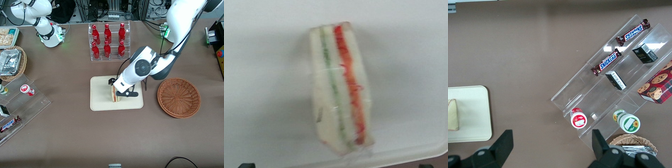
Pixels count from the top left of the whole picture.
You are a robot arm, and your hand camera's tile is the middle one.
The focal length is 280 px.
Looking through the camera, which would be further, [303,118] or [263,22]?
[303,118]

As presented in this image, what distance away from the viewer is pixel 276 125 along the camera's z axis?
0.357 m

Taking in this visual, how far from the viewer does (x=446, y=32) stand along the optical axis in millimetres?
356

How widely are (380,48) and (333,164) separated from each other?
175mm

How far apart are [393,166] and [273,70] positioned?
0.230 metres

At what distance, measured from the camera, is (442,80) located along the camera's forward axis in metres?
0.380

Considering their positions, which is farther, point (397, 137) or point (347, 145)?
point (397, 137)

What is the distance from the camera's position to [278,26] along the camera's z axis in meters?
0.317

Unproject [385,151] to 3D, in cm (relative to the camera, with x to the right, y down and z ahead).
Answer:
(7.3, 9.9, 40.3)

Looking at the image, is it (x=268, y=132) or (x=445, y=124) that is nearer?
(x=268, y=132)

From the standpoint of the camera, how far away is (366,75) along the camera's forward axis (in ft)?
1.170

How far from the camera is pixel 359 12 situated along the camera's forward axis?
0.328 meters

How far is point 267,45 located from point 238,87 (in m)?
0.061

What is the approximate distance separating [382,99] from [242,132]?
0.184 metres

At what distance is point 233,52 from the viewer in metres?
0.317

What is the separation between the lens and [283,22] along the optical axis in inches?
12.45

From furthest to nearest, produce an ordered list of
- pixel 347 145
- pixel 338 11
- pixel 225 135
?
pixel 225 135 → pixel 338 11 → pixel 347 145

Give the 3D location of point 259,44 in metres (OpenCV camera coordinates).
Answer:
(-0.086, -0.045, 0.319)

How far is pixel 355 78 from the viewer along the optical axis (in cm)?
30.0

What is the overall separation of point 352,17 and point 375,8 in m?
0.030

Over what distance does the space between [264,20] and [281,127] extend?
13.5 centimetres

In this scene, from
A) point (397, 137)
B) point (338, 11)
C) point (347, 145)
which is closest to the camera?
point (347, 145)

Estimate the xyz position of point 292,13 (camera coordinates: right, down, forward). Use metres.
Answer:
(-0.049, -0.080, 0.314)
